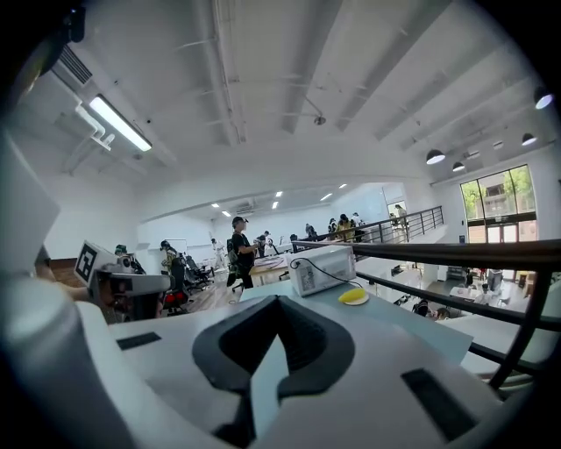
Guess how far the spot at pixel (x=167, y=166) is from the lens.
About 2256 millimetres
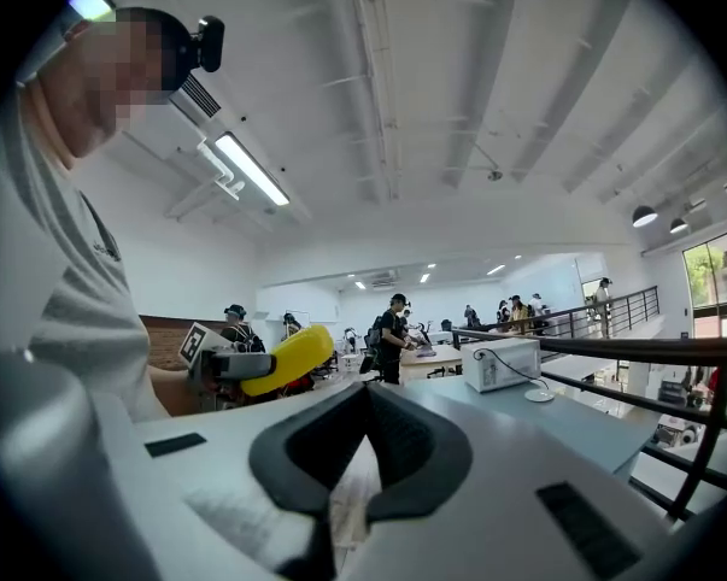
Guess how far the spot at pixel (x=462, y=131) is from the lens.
About 1709 millimetres
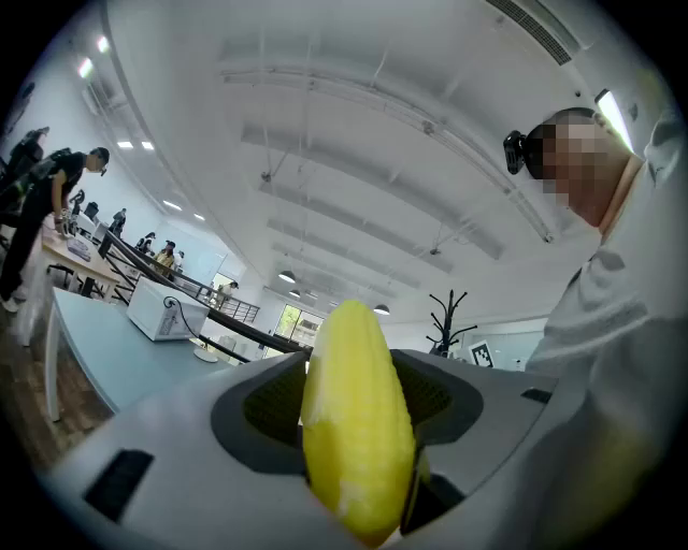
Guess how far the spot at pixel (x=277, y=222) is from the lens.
About 4695 millimetres
